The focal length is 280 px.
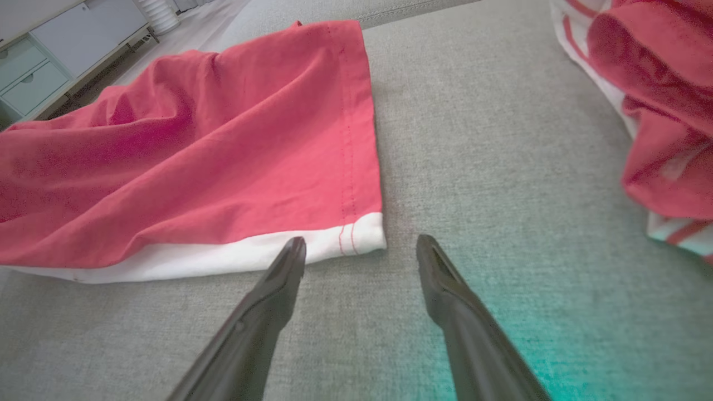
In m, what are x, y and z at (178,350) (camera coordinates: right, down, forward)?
(-0.077, 0.055, 0.116)

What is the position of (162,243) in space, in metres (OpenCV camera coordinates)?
(-0.100, 0.010, 0.139)

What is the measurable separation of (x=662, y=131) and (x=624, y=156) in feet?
0.100

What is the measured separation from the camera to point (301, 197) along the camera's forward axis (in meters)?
0.137

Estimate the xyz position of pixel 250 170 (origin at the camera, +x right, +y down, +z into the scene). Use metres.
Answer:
(-0.059, -0.029, 0.154)

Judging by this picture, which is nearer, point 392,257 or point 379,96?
point 392,257

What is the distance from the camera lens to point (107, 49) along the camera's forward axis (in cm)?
193.5

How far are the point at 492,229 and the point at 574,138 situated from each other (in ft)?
0.196

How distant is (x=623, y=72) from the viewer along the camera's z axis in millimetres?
101

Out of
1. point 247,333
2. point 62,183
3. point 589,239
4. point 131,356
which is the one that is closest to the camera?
point 247,333

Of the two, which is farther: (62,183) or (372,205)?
(62,183)

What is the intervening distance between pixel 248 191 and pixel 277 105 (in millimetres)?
51

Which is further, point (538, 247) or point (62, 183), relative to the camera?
point (62, 183)

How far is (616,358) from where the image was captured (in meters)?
0.077

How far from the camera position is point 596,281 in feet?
0.288

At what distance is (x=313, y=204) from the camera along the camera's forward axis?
5.22 inches

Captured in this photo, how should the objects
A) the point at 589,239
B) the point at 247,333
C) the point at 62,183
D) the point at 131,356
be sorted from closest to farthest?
the point at 247,333
the point at 589,239
the point at 131,356
the point at 62,183

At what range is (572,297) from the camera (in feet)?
0.287

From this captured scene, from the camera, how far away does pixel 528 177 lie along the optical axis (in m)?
0.113

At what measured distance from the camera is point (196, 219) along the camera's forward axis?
135 millimetres

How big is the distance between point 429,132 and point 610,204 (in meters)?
0.082

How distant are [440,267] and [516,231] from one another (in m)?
0.039

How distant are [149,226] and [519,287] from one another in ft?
0.571
